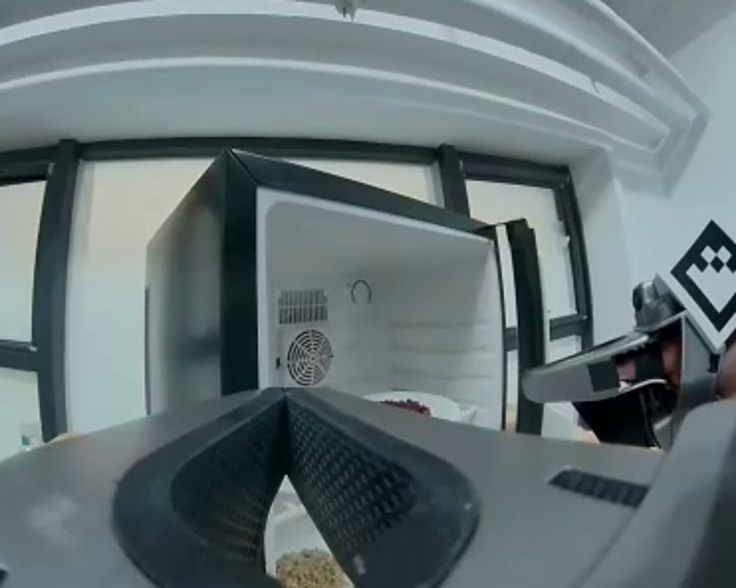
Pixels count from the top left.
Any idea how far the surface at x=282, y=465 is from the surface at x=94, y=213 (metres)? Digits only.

1.258

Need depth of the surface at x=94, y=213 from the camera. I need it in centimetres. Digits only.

79.7

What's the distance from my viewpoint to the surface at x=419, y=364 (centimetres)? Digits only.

51.6

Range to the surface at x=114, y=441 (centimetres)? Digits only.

6.0

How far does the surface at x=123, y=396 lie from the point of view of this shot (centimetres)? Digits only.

84.4

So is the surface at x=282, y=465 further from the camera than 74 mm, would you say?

yes

